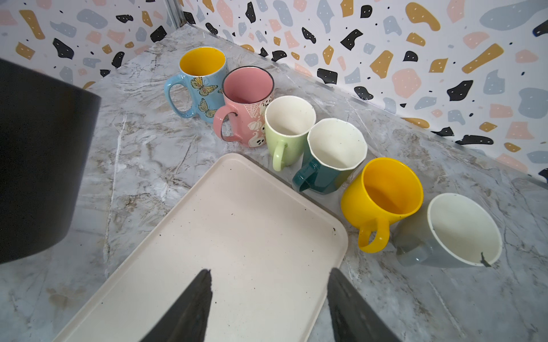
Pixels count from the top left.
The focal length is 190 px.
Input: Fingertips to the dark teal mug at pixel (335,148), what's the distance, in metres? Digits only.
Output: 0.262
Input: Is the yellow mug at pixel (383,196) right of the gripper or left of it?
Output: right
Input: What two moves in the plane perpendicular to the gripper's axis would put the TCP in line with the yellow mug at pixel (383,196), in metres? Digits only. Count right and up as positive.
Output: [0.191, -0.093]
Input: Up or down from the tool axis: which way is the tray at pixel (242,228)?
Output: down
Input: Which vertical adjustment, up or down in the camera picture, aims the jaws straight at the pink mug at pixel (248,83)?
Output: up
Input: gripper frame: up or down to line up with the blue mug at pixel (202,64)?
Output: up
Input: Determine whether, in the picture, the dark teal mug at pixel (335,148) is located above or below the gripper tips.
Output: above
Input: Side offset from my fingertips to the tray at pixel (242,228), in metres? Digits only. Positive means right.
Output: -0.042
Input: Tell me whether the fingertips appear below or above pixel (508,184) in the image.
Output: below
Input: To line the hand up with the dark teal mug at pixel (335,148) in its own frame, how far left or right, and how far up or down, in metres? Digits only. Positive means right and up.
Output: [0.113, -0.027]
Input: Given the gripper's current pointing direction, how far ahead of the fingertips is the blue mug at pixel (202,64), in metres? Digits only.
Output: 0.373
